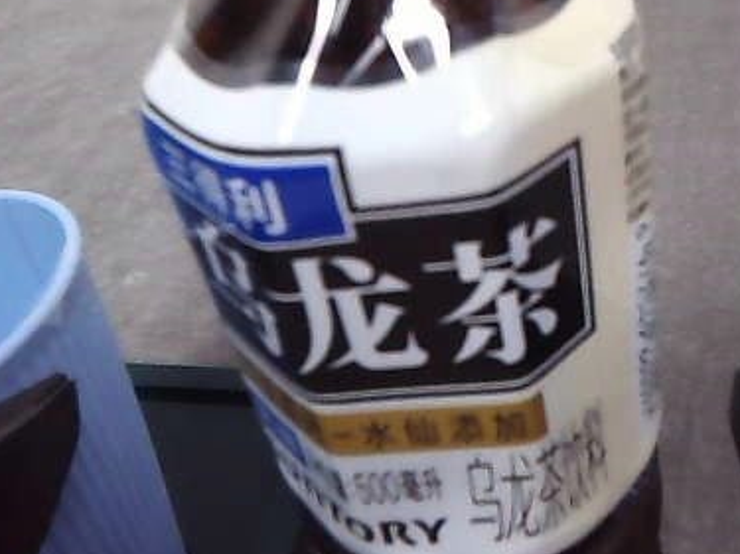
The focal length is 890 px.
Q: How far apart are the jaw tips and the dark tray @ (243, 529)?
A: Looks like 14.8cm.
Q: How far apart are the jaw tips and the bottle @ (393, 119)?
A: Looks like 5.0cm.
